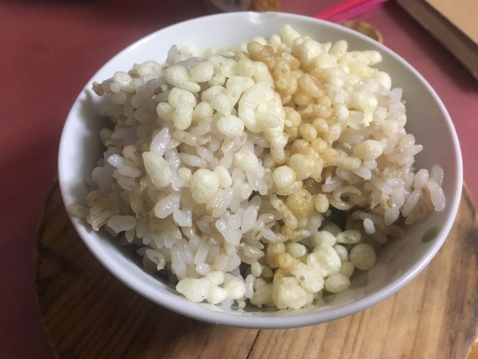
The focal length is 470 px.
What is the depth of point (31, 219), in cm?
18.6
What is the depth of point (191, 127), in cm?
13.1
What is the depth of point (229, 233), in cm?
12.9
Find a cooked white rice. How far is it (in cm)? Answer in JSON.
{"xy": [257, 169], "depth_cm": 13.1}
